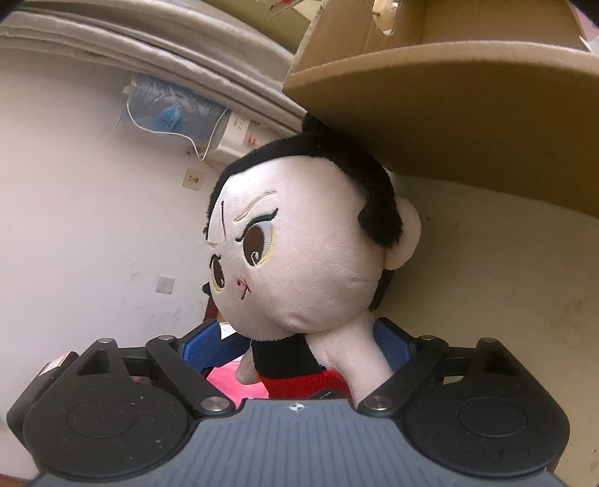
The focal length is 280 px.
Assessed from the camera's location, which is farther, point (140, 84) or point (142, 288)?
point (142, 288)

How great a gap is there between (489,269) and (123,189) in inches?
45.36

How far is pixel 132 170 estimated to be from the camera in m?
0.91

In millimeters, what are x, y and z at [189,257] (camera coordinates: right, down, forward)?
(-494, 6, 1202)

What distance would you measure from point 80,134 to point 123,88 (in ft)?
0.79

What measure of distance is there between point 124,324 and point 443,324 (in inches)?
52.72

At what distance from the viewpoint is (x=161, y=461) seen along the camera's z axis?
37 mm

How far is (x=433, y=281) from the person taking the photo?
0.14 meters

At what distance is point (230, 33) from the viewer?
25.82 inches

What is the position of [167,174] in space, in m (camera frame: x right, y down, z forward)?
(-0.533, -0.328, 1.008)

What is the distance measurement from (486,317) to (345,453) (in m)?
0.11

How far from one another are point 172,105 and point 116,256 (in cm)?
64.8

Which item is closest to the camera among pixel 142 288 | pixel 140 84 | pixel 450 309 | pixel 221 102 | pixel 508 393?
pixel 508 393

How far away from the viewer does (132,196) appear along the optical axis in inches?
37.54

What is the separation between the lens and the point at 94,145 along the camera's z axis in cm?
77.3

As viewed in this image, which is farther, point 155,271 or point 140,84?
point 155,271

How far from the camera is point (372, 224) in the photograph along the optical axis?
0.371ft

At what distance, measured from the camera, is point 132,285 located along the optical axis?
42.07 inches

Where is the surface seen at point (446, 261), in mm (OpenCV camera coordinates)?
(79, 3, 135)

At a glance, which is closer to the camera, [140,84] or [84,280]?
[140,84]

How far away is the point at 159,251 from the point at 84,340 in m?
0.59

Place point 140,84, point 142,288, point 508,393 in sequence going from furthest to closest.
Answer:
point 142,288 → point 140,84 → point 508,393

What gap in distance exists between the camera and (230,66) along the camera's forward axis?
0.75m
